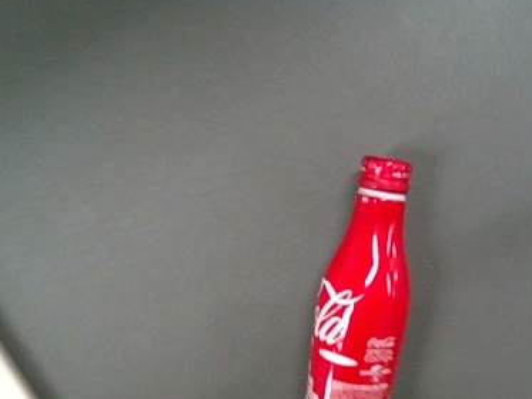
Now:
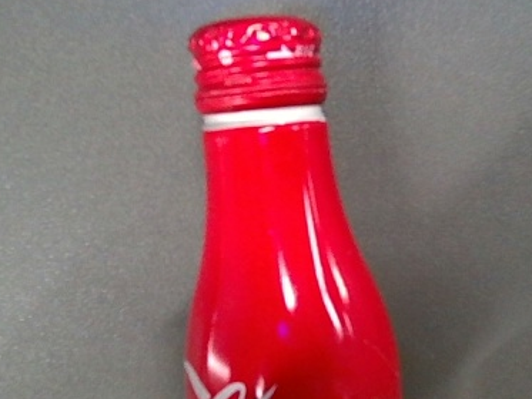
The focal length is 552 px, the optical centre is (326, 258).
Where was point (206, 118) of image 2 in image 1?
[360, 189]
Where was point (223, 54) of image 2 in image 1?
[376, 169]
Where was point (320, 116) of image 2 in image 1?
[404, 199]
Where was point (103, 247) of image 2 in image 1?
[290, 228]
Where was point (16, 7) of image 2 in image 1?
[288, 121]
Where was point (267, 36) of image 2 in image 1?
[394, 167]
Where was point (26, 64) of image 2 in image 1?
[284, 144]
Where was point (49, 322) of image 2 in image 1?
[255, 255]
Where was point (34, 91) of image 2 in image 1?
[284, 155]
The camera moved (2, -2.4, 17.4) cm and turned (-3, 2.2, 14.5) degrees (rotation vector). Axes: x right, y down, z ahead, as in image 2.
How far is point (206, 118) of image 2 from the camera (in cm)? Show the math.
In image 1: (360, 189)
Lens distortion: small
Without the rotation = (360, 189) rotated by (3, -2.2, -14.5) degrees = (317, 156)
Shift in x = 317 − 206 = 111 px
Pixels from centre = 317 − 326 = -9 px
Depth = (focal length × move right − pixels from centre × move ahead) ÷ shift = (552 × 2 − (-9) × 17.4) ÷ 111 = (1104 − (-156.6)) ÷ 111 = 1260.6 ÷ 111 = 11.4 cm
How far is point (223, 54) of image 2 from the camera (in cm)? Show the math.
In image 1: (376, 169)
Lens distortion: small
Without the rotation = (376, 169) rotated by (3, -2.2, -14.5) degrees = (328, 132)
Shift in x = 328 − 223 = 105 px
Pixels from centre = 328 − 326 = 2 px
Depth = (focal length × move right − pixels from centre × move ahead) ÷ shift = (552 × 2 − 2 × 17.4) ÷ 105 = (1104 − 34.8) ÷ 105 = 1069.2 ÷ 105 = 10.2 cm
